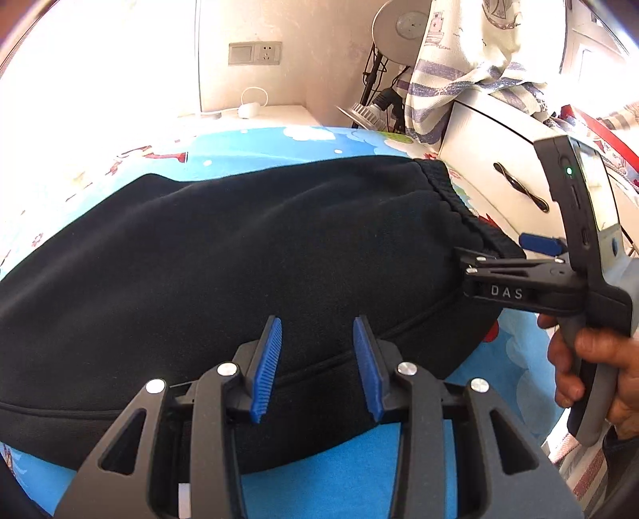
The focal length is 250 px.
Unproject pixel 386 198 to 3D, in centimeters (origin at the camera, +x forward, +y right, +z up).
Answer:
(23.2, 6.7, 6.4)

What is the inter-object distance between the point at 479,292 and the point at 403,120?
25.71 inches

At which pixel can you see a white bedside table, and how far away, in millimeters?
(287, 115), 628 millimeters

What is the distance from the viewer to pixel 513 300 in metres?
0.112

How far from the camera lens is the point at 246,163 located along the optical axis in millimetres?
318

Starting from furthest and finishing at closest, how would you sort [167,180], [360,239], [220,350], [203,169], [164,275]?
[203,169]
[167,180]
[360,239]
[164,275]
[220,350]

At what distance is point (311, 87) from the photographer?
2.362ft

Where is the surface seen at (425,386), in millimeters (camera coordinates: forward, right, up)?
(65, 33, -39)

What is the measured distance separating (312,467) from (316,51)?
98.3cm

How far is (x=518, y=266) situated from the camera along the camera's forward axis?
0.126 meters

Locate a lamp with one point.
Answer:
(399, 40)

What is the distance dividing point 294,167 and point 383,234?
127 millimetres

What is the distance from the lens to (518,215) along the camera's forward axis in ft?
0.965

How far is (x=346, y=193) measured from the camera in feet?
0.762

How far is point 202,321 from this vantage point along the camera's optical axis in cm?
13.6

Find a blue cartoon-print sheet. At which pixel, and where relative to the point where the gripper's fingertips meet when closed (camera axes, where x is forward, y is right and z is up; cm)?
[360,471], offset (-2.8, 2.4, -8.5)

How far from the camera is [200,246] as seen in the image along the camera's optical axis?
17.8 cm

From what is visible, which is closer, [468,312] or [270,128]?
[468,312]

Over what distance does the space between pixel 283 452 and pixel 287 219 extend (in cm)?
16.9

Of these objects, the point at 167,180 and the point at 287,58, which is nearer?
the point at 167,180
